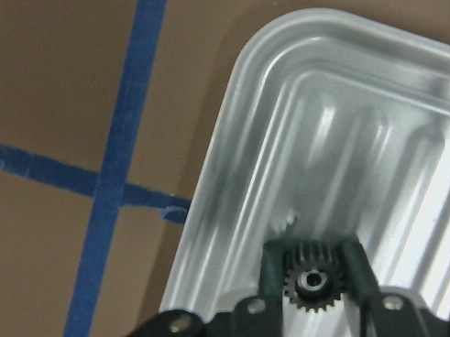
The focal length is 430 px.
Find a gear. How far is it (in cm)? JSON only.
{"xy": [313, 281], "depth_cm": 14.6}
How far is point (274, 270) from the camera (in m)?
0.136
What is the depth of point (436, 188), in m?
0.151
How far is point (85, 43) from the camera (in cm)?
14.9
